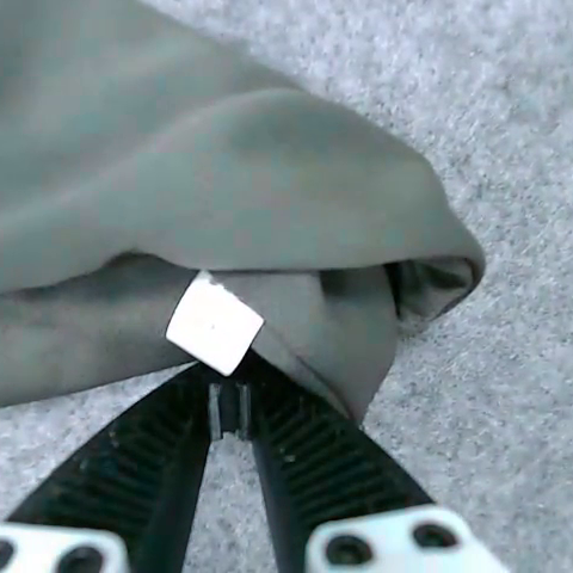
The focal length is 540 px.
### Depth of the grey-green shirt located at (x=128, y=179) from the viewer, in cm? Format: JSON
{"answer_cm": 12.1}

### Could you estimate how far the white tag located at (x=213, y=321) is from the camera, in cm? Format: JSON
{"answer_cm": 13.6}

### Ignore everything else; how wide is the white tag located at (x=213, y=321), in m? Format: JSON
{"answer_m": 0.021}

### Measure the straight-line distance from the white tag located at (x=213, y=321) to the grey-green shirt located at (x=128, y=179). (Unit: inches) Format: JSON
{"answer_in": 1.6}

